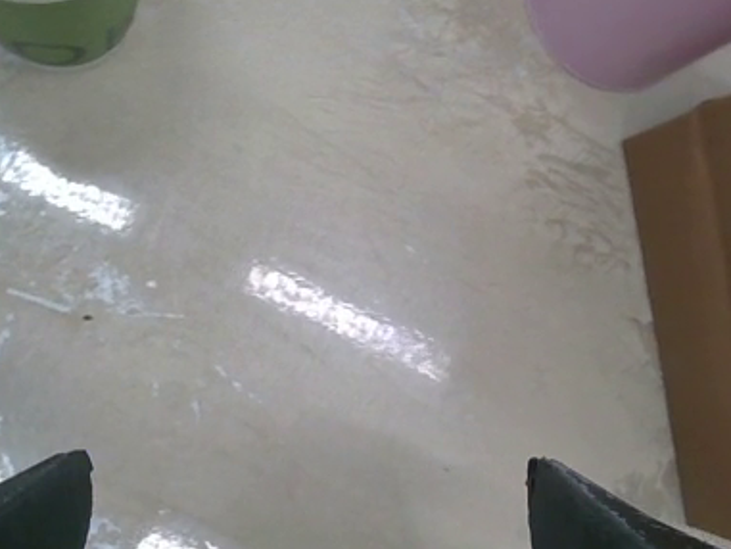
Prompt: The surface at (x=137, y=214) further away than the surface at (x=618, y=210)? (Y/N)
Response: N.

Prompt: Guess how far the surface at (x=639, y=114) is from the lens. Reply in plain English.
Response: It's 0.404 m away.

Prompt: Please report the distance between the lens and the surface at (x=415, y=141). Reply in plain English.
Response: Looks like 0.367 m.

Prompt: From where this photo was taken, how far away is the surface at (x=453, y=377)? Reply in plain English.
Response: It's about 0.362 m away.

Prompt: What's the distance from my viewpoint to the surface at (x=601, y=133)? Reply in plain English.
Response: The surface at (x=601, y=133) sits about 0.396 m away.

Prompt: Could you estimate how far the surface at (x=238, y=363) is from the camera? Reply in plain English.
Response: 0.334 m, roughly.

